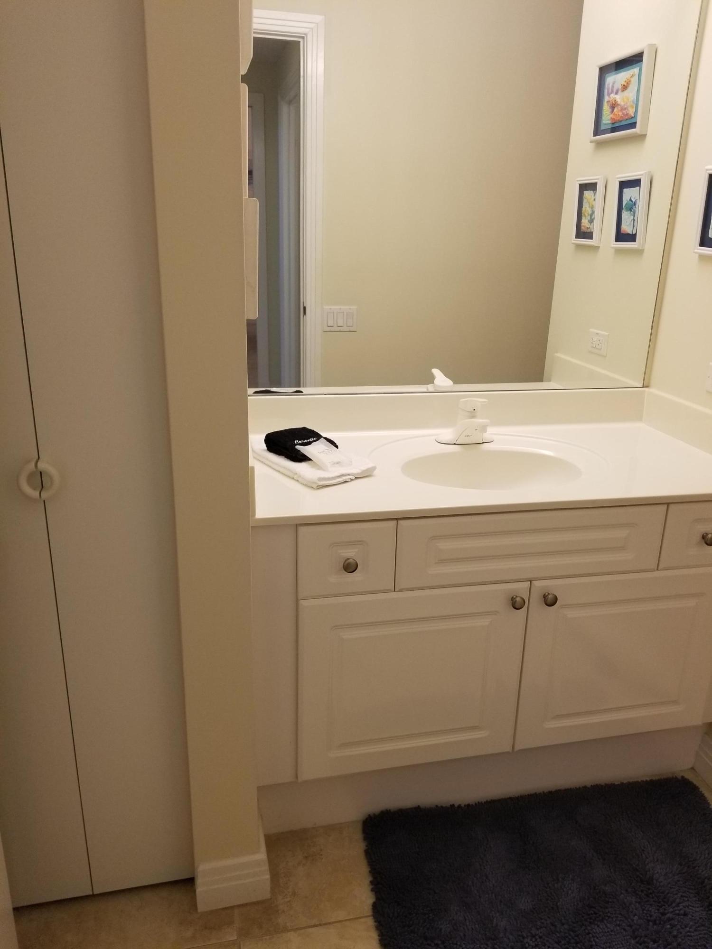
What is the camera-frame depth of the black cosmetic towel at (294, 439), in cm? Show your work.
Opposite edges: (265, 448), (335, 442)
Actual size parallel to the image plane ≈ 15.5 cm
Size in pixels = √((335 − 265)² + (448 − 442)²) = 70 px
Focal length ≈ 710 px
Depth = focal length × actual size / size in pixels = 710 × 15.5 / 70 = 157.2 cm
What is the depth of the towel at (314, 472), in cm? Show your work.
Opposite edges: (252, 451), (374, 472)
Actual size parallel to the image plane ≈ 27.3 cm
Size in pixels = √((374 − 252)² + (472 − 451)²) = 124 px
Depth = focal length × actual size / size in pixels = 710 × 27.3 / 124 = 156.3 cm
